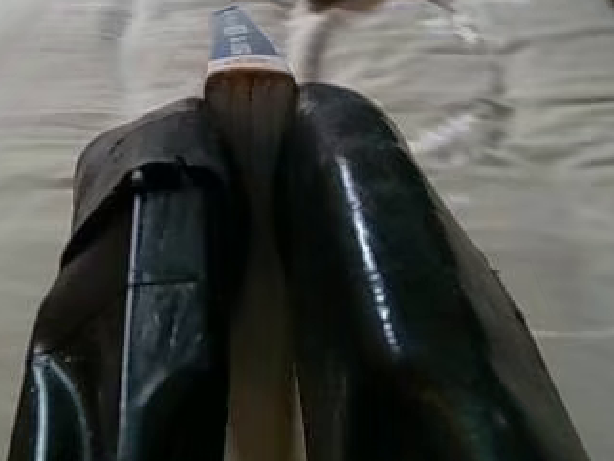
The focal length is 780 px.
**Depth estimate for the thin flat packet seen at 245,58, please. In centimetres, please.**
8.9 centimeters

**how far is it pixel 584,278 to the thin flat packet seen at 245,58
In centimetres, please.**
41.5 centimeters

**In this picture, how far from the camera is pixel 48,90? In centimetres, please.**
58.4 centimeters

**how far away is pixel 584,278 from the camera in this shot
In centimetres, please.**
46.6 centimeters

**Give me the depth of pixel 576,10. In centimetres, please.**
63.4 centimeters

